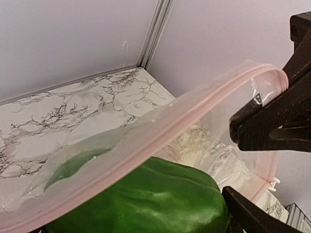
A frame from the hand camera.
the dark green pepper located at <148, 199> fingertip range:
29 millimetres
